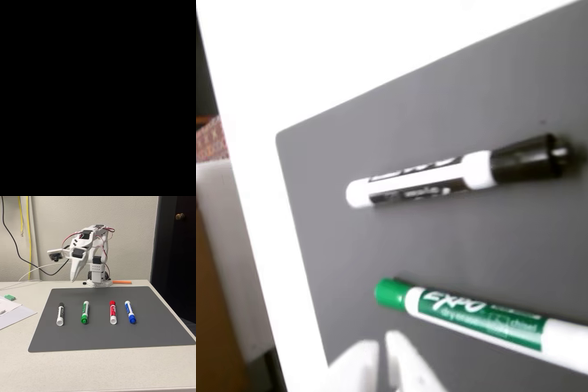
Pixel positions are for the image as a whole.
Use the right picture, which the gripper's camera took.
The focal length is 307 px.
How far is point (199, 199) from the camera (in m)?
0.589
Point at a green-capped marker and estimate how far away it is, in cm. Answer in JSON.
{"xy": [487, 315], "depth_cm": 15.0}
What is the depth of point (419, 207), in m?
0.184
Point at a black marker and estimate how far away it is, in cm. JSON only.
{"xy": [462, 176], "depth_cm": 14.1}
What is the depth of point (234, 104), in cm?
33.6
